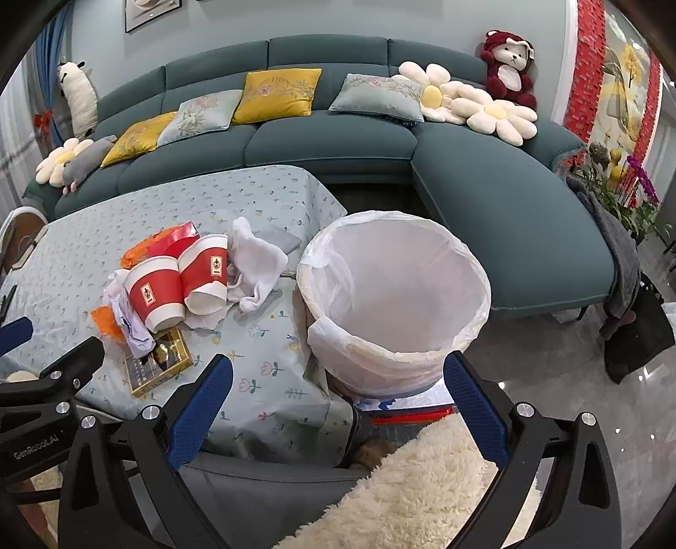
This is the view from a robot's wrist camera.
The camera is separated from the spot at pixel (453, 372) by 98 mm.
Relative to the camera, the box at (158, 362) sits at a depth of 241 mm.
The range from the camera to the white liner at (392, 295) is 476 mm.
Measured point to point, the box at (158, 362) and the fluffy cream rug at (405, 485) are 282 mm apart.
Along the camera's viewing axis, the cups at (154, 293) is 263 mm out.
